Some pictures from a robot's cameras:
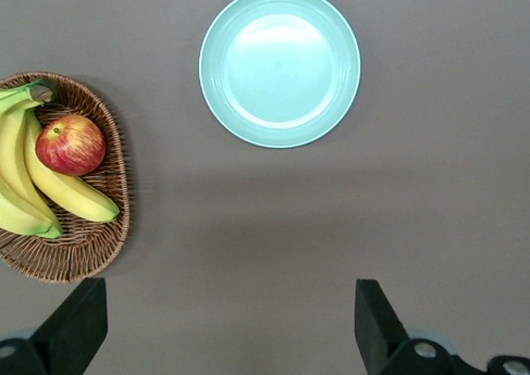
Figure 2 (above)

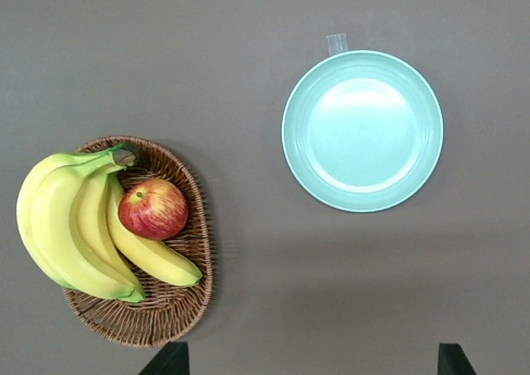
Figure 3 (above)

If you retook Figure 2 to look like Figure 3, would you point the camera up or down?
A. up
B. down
A. up
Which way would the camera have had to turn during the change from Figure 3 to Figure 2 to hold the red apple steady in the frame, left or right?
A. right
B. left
B. left
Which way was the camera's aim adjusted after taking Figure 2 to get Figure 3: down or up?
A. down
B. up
B. up
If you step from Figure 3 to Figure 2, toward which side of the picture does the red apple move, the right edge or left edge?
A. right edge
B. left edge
B. left edge
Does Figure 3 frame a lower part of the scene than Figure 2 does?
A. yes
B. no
B. no
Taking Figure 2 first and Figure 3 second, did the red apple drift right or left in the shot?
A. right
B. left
A. right
